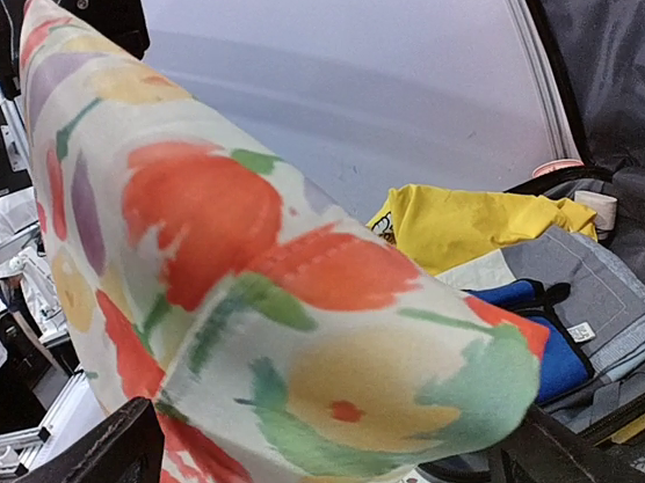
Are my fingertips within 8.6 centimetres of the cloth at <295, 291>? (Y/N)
Y
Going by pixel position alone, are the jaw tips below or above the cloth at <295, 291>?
below
